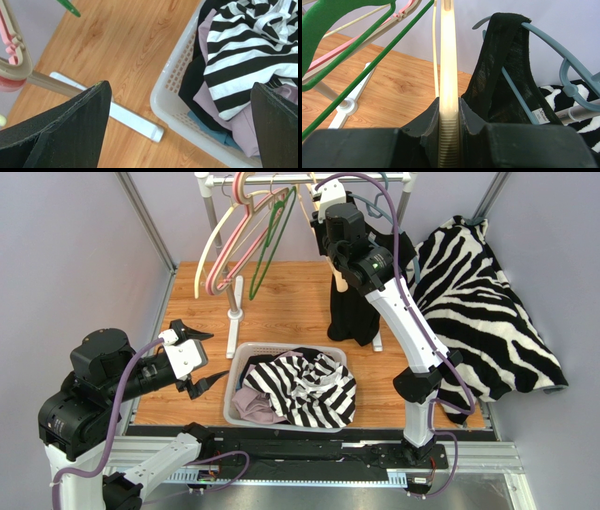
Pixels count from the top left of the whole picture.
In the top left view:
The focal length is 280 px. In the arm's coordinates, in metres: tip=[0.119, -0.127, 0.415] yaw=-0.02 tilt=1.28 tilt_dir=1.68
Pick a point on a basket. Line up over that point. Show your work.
Basket: at (177, 59)
Spot straight below the gripper: (274, 143)
Offset right in the image ≈ -0.144 m
Offset up in the image ≈ 0.145 m
Image right, in the arm's axes = (cos(yaw), sin(yaw)) = (cos(-0.02), sin(-0.02)) = (1.000, -0.020)
Image up, in the arm's axes = (-sin(yaw), cos(yaw)) = (0.020, 1.000)
Move = offset right × image right + offset up × image up = -0.144 × (1.000, -0.020) + 0.145 × (0.020, 1.000) = (-0.141, 0.148) m
Target = tip + move = (0.119, -0.127) + (-0.141, 0.148) = (-0.022, 0.021) m
Length of the move = √((-0.141)² + 0.148²) = 0.204 m
Lined up already (within 0.02 m)? 0.204 ≥ 0.02, so no
